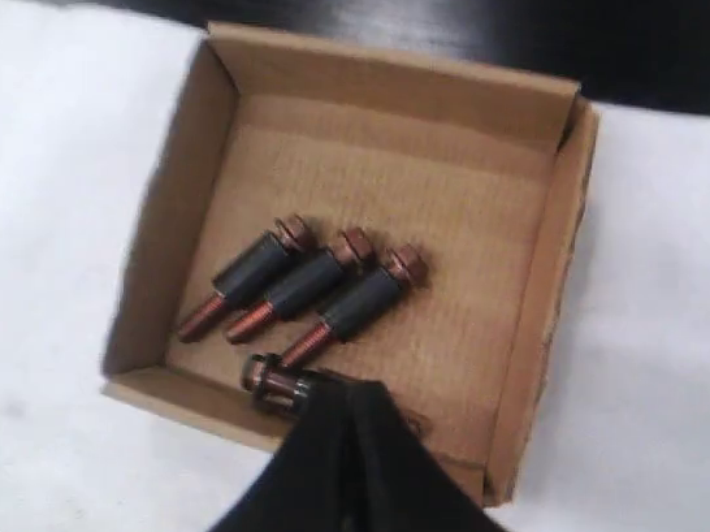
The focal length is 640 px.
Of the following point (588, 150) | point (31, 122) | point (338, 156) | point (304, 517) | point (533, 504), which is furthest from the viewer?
point (31, 122)

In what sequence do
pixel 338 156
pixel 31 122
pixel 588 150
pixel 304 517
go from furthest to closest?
pixel 31 122, pixel 338 156, pixel 588 150, pixel 304 517

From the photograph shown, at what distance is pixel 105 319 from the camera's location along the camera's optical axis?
0.967ft

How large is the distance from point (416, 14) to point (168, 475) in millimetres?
235

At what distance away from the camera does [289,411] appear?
0.26 m

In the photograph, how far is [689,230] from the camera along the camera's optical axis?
26.0cm

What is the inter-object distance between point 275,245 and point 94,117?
4.72 inches

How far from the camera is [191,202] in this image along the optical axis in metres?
0.28

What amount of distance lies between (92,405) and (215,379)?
5.9cm

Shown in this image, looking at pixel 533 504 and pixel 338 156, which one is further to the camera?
pixel 338 156

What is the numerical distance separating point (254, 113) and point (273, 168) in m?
0.03

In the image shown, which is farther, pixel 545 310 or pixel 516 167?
pixel 516 167

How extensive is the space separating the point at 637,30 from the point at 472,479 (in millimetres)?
200

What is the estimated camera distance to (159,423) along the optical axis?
0.28 meters

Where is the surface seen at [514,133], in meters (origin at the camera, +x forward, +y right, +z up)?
(0.265, 0.066, 0.055)

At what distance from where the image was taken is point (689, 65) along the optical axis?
10.62 inches

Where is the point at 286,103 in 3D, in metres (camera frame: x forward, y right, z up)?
(0.293, -0.032, 0.075)

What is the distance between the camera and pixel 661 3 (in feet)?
0.90

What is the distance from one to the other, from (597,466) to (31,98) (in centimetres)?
30.9

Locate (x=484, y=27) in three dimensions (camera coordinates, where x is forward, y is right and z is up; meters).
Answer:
(0.289, 0.059, 0.108)

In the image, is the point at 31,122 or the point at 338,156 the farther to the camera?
the point at 31,122

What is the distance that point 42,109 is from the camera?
31.4 cm

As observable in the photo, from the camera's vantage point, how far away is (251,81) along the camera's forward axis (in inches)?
11.21
